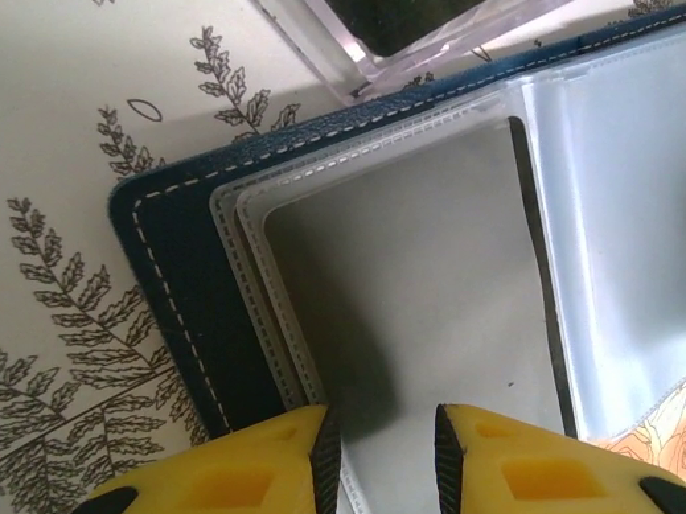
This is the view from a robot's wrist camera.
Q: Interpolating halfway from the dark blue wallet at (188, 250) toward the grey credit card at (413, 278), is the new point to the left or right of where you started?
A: right
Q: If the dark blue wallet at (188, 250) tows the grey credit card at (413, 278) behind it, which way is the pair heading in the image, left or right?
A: left
